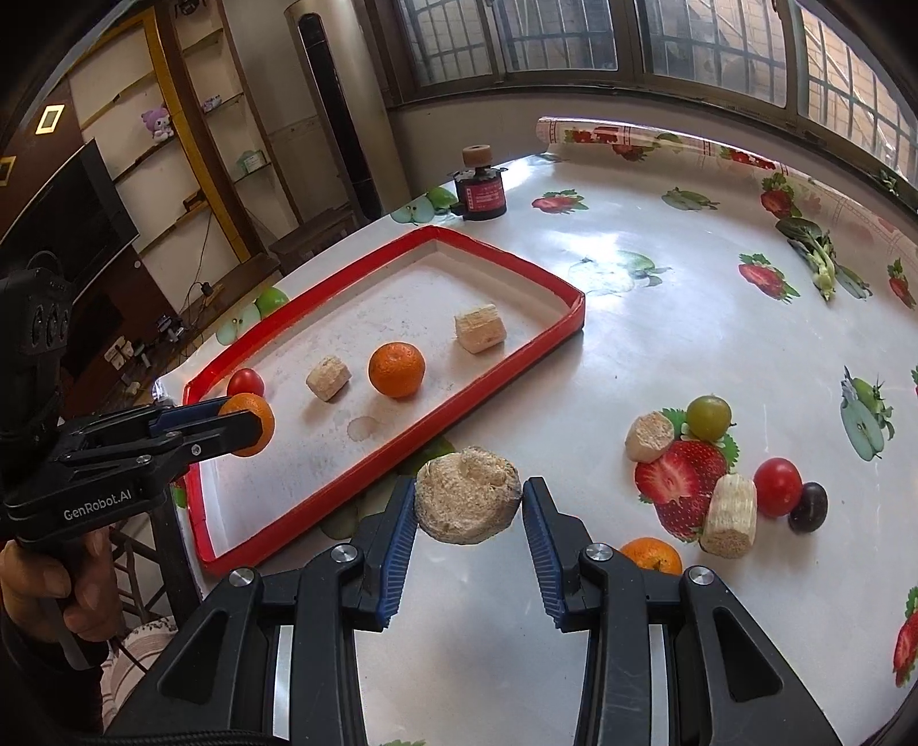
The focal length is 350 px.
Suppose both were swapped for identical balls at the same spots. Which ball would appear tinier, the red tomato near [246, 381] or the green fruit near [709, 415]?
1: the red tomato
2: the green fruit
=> 1: the red tomato
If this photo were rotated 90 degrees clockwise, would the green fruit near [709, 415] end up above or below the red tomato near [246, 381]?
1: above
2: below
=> 2: below
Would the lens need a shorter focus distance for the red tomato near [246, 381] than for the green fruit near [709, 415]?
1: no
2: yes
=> 1: no
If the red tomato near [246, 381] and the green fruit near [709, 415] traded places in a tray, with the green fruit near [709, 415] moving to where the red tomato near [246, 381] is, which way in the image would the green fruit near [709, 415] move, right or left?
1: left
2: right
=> 1: left
